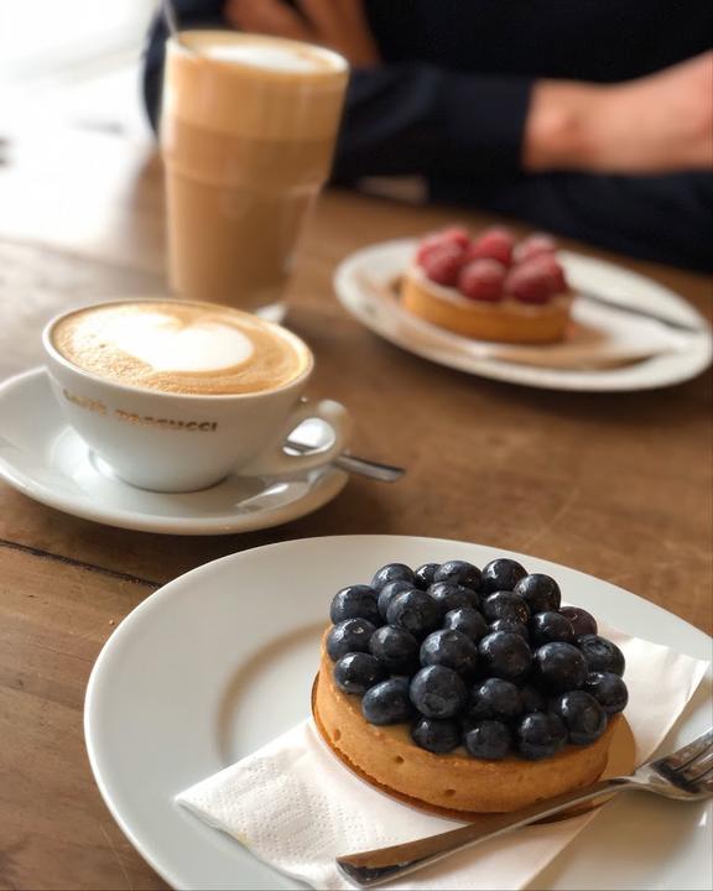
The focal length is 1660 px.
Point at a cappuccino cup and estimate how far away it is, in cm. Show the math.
Pixel: (186, 391)
Edge pixels: (47, 359), (349, 428)
Size in pixels = sqrt((349 - 47)^2 + (428 - 359)^2) = 310 px
Physical size: about 11.3 cm
Depth = focal length * physical size / size in pixels = 1660 * 11.3 / 310 = 60.5 cm
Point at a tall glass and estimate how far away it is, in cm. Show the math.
Pixel: (243, 160)
Edge pixels: (228, 303), (260, 36)
Size in pixels = sqrt((260 - 228)^2 + (303 - 36)^2) = 269 px
Physical size: about 12.9 cm
Depth = focal length * physical size / size in pixels = 1660 * 12.9 / 269 = 79.6 cm
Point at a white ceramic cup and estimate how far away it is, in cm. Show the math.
Pixel: (191, 427)
Edge pixels: (64, 412), (347, 442)
Size in pixels = sqrt((347 - 64)^2 + (442 - 412)^2) = 285 px
Physical size: about 10.2 cm
Depth = focal length * physical size / size in pixels = 1660 * 10.2 / 285 = 59.4 cm
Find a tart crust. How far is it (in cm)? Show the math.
Pixel: (449, 769)
Edge pixels: (318, 729), (593, 781)
Size in pixels = sqrt((593 - 318)^2 + (781 - 729)^2) = 280 px
Physical size: about 8.3 cm
Depth = focal length * physical size / size in pixels = 1660 * 8.3 / 280 = 49.2 cm
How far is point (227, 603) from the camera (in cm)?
54.7
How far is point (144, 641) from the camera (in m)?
0.52
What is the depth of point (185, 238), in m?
0.82
